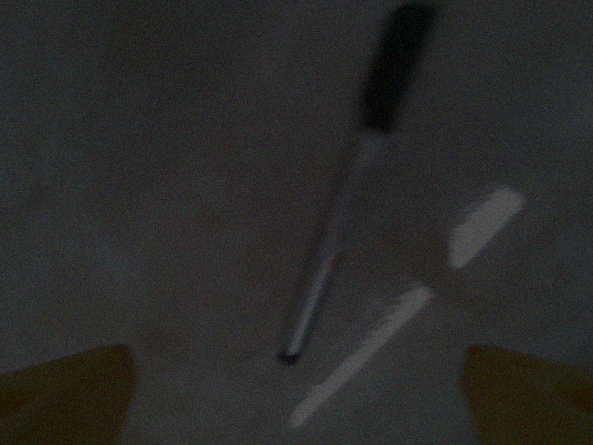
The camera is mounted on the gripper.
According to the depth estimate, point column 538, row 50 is 11.7 cm from the camera.
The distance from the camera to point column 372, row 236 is 14.1 cm.
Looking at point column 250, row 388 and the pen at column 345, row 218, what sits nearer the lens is the pen at column 345, row 218.
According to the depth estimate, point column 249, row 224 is 14.8 cm from the camera.
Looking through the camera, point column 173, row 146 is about 14.4 cm away.
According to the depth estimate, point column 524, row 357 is 8.2 cm from the camera.
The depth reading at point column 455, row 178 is 13.1 cm.
